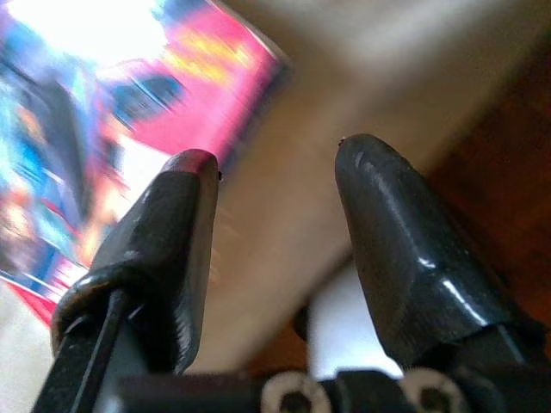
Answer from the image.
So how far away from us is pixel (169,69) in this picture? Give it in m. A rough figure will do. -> roughly 0.13 m
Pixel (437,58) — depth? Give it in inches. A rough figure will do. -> roughly 5 in
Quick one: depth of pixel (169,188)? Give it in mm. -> roughly 68 mm
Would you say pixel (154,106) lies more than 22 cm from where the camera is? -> no
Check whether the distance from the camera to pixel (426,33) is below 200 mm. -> yes
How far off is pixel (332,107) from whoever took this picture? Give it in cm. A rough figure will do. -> roughly 13 cm
